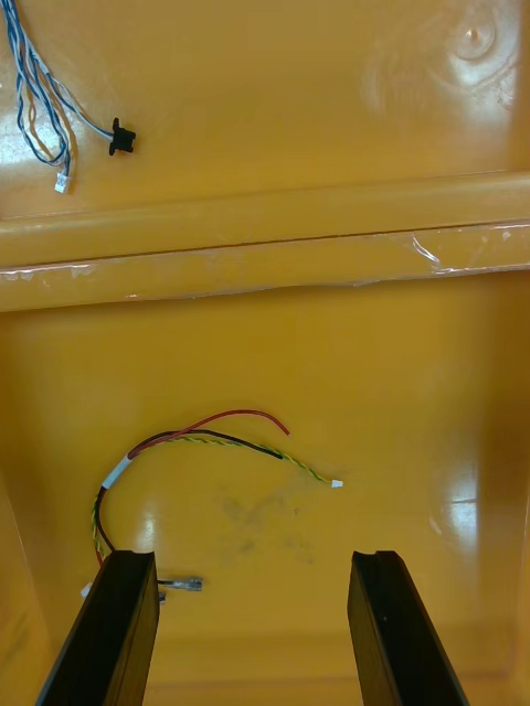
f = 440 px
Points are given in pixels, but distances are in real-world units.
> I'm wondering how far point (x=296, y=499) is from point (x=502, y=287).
0.155 m
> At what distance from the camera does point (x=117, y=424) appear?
0.237 m
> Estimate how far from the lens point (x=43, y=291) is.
0.154 m
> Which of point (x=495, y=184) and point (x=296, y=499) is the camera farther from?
point (x=296, y=499)
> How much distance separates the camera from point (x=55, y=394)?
0.233 m
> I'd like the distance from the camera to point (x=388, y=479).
0.242 m
